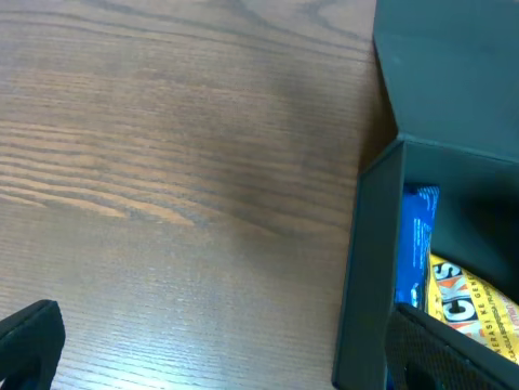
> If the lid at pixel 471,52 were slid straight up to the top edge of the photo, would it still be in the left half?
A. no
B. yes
A.
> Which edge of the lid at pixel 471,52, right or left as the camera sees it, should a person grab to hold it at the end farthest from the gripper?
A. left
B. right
B.
